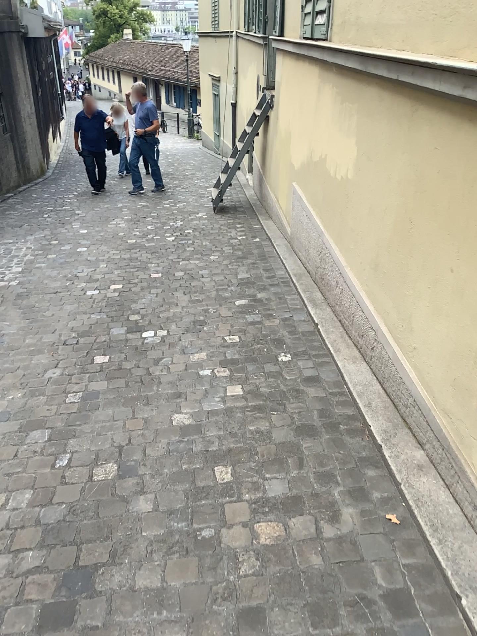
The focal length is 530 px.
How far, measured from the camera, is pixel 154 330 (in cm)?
337

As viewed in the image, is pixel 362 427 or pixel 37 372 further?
pixel 37 372

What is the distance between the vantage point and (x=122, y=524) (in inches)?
71.4

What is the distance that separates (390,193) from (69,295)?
2.64 meters

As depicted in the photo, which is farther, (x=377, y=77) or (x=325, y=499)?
(x=377, y=77)

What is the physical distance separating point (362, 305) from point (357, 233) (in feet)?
1.34

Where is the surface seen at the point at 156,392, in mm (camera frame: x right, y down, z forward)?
(-404, 407, 2635)

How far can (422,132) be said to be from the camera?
1.99m

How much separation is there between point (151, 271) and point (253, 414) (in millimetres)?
2456

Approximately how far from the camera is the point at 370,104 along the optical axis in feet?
8.52

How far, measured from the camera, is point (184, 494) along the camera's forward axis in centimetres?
194

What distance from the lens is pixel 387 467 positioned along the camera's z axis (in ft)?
6.51

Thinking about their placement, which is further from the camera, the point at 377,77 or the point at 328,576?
the point at 377,77

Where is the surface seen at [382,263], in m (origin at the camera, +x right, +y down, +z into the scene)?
(0.69, -0.23, 2.49)

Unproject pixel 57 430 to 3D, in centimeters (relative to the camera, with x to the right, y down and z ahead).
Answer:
(-81, 53, 237)

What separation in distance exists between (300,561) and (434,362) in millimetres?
859

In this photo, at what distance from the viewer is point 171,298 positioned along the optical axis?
12.9 feet

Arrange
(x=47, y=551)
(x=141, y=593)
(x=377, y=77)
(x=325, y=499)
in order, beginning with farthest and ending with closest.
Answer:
(x=377, y=77)
(x=325, y=499)
(x=47, y=551)
(x=141, y=593)

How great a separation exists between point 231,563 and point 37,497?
0.80m

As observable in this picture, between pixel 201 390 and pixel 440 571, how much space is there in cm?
139

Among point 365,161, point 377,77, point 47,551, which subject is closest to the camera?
point 47,551

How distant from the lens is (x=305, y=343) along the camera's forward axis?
310cm

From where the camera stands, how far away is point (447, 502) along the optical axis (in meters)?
1.75
